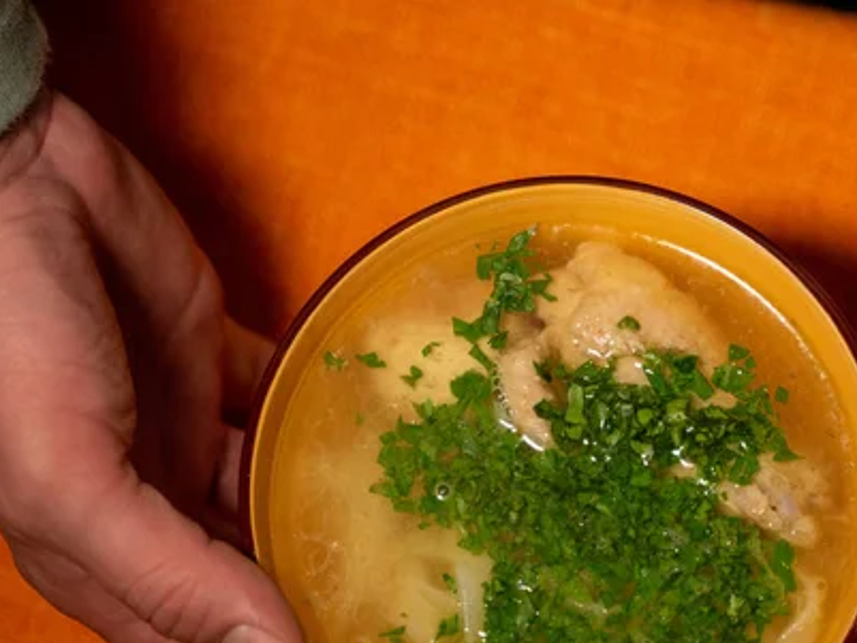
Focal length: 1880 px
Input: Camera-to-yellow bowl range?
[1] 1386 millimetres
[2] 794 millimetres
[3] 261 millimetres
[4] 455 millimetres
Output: [4] 455 millimetres
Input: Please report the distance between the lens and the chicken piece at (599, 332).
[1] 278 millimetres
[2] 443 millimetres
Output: [2] 443 millimetres
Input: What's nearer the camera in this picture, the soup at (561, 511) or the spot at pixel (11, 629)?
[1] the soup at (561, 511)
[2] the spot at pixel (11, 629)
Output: [1] the soup at (561, 511)
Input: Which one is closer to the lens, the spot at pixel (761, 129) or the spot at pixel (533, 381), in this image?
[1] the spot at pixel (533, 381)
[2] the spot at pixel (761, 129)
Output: [1] the spot at pixel (533, 381)
